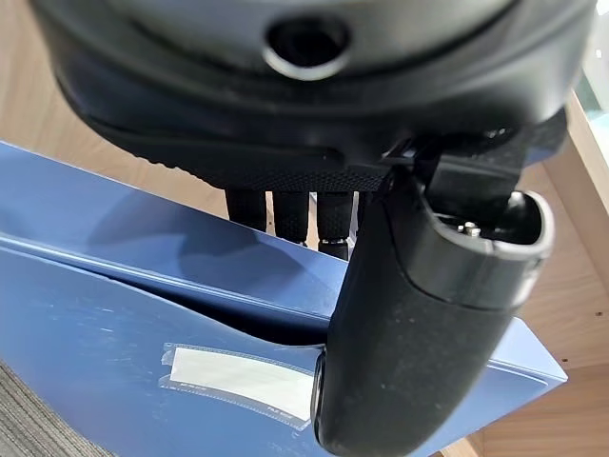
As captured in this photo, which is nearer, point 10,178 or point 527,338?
point 10,178

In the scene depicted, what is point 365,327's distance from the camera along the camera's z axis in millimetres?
69

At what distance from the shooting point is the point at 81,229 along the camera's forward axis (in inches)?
3.60

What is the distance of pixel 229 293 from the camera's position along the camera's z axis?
0.093 m

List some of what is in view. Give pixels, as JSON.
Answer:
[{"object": "white label", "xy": [239, 377]}]

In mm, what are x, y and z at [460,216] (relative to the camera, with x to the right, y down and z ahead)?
(29, -5, 58)

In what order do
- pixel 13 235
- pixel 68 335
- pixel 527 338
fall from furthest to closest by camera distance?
pixel 527 338 > pixel 68 335 > pixel 13 235

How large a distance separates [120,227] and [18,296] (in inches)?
1.70

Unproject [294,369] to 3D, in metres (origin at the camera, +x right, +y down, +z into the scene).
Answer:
(-0.009, 0.048, 0.107)

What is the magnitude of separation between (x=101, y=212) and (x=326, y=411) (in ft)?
0.324

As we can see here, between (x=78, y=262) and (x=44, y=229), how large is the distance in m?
0.015

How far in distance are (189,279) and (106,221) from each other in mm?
36

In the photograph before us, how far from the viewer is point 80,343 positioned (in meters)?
0.115

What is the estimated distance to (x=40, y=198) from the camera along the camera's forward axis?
91 millimetres

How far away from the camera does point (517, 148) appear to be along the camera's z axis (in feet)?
0.178

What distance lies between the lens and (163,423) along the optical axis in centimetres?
16.2

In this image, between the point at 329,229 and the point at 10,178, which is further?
the point at 329,229

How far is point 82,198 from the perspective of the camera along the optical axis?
0.098 meters
